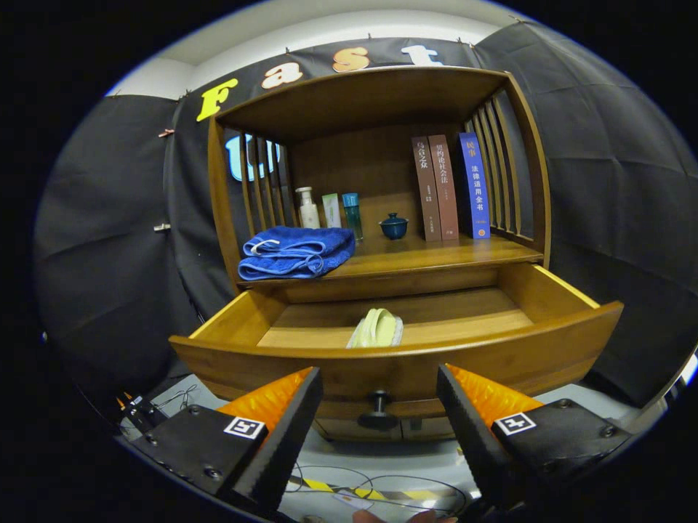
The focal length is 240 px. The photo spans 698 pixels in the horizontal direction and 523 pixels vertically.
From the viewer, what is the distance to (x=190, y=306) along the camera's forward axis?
1216 mm

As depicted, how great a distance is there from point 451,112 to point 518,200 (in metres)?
0.33

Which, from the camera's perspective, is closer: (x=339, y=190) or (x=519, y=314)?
(x=519, y=314)

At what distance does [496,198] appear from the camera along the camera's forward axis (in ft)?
1.46

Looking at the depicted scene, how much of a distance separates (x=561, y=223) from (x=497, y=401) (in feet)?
3.11

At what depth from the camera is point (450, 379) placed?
0.349 ft

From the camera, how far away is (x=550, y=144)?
547mm

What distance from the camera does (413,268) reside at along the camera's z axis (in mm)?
339

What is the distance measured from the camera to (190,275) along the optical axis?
3.868 ft

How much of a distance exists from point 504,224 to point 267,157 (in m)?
0.59

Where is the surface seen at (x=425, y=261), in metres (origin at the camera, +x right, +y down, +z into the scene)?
(0.121, 0.000, 0.362)

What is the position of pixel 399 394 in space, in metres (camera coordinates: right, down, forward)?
(0.043, 0.141, 0.184)

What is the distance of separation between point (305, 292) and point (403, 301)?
21.6cm

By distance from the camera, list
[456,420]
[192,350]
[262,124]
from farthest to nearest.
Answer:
[262,124] → [192,350] → [456,420]

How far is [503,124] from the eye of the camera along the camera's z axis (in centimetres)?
30.9

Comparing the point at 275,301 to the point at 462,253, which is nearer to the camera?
the point at 462,253

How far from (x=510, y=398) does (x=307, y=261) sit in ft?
1.06

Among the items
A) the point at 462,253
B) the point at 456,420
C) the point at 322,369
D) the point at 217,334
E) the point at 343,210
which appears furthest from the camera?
the point at 343,210

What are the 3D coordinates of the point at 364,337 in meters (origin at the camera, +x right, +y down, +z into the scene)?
(0.020, 0.125, 0.326)

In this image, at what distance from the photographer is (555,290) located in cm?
23.2

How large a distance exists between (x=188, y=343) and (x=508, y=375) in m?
0.35

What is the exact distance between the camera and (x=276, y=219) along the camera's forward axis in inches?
23.56

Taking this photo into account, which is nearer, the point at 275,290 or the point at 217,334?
the point at 217,334
